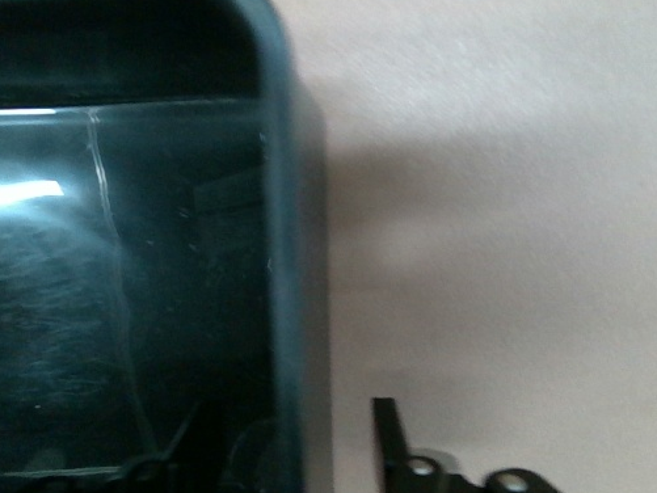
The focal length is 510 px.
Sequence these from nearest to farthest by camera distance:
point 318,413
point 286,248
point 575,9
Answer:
1. point 286,248
2. point 575,9
3. point 318,413

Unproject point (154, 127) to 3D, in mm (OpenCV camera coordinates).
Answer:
(-57, -39, 164)

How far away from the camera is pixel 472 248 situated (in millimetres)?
168

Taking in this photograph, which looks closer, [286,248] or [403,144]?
[286,248]

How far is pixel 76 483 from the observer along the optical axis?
0.112 metres

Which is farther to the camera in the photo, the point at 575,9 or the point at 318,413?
the point at 318,413

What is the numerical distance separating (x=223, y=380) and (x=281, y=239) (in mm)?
99

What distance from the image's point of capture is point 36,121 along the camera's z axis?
0.168 meters

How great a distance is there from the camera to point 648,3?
0.482ft

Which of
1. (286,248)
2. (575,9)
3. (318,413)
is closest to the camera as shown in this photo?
(286,248)

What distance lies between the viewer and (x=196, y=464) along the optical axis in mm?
128

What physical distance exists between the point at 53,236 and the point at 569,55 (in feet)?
0.593

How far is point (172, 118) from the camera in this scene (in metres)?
0.163

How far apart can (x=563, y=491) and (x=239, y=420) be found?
119 millimetres

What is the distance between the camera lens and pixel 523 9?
0.498 ft

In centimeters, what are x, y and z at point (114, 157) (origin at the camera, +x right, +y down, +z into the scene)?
(-7.1, -2.9, 16.8)

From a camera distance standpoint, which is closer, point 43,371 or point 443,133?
point 443,133

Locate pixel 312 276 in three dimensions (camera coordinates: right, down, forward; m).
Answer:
(-0.005, 0.009, 0.164)

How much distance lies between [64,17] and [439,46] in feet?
0.351

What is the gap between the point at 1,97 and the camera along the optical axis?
163mm

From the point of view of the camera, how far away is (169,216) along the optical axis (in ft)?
0.563

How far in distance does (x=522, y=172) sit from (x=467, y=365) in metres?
0.068

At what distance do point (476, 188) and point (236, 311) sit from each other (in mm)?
91
